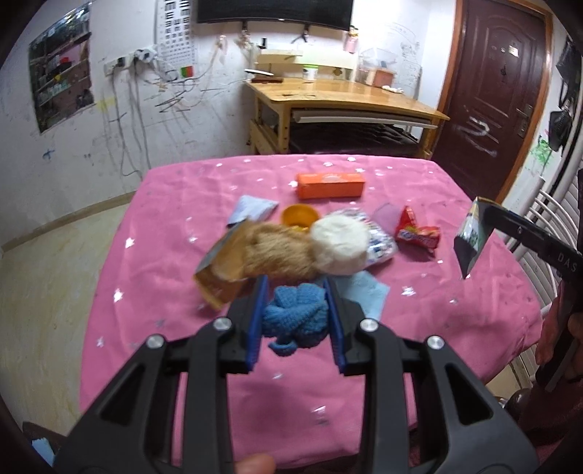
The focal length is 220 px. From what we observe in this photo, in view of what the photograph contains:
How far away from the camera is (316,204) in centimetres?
28.3

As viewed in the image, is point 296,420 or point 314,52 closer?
point 296,420

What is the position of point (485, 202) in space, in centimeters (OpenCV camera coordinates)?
(16.3, -2.4, 14.0)

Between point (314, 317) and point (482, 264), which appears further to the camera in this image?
point (482, 264)

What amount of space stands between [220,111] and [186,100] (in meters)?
0.238

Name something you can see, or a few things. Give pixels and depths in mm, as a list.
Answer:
- tan furry toy [276, 252]: 176 mm
- red wrapper [415, 229]: 226 mm
- packet [470, 237]: 121 mm
- orange box [331, 185]: 282 mm
- white ball [340, 244]: 175 mm

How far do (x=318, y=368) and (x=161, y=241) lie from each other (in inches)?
8.14

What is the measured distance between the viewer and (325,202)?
0.943 ft

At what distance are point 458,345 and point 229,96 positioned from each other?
1525 mm

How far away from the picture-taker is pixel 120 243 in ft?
0.699

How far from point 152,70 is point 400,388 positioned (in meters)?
1.534

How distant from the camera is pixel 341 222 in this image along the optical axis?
191mm

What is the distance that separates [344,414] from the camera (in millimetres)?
120

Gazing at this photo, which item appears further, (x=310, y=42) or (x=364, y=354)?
(x=310, y=42)

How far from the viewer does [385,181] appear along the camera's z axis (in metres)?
0.338

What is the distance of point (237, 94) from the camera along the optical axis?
1.207 m

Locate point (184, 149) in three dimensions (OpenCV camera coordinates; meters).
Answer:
(-0.746, -0.548, 1.318)

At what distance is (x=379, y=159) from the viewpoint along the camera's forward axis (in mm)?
394
